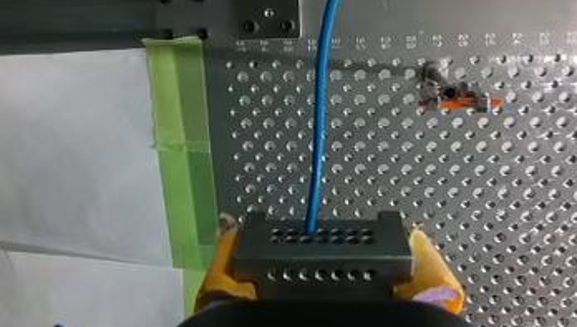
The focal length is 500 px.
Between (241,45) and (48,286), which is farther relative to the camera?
(48,286)

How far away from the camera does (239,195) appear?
0.46m

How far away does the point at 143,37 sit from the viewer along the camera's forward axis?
44.3cm

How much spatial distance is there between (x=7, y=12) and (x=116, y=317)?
31.1 cm

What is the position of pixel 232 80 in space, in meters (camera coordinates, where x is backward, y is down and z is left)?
(-0.433, -0.071, 0.047)

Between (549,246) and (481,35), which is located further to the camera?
(549,246)

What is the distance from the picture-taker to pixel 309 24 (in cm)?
40.8

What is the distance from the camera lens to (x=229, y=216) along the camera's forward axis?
0.44 m

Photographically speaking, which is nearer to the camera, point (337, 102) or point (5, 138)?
point (337, 102)

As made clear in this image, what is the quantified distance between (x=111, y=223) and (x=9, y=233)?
12.3 cm

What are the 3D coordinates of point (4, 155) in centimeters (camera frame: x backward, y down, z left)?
(-50.1, -0.8, 27.5)

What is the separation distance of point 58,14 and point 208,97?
0.496 feet

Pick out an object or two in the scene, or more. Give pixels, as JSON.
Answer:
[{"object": "blue cable", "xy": [317, 133]}]

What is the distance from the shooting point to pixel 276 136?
439 mm

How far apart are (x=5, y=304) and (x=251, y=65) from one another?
0.39 metres

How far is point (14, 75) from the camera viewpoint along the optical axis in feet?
1.55

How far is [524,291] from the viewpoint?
0.43 metres

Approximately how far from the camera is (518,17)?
37.8 cm
